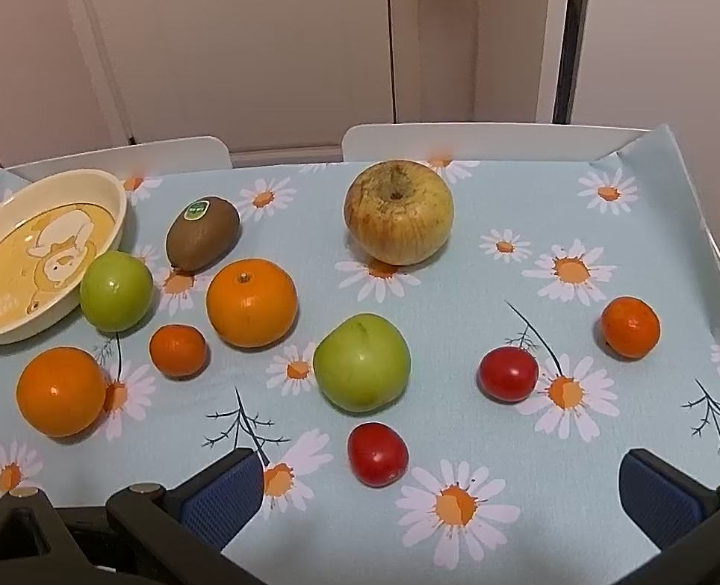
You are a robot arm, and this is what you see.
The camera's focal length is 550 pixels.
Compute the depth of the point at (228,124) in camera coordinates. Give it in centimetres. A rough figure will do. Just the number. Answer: 144
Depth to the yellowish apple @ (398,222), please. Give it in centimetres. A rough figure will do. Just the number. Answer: 35
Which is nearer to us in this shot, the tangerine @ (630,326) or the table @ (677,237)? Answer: tangerine
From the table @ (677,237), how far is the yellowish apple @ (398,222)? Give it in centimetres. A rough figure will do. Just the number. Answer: 21
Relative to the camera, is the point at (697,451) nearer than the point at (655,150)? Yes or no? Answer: yes
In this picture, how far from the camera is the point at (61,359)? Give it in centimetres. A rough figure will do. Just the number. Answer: 31
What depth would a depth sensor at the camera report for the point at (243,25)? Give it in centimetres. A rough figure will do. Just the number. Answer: 122
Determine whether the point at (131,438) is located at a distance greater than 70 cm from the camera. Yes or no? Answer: no
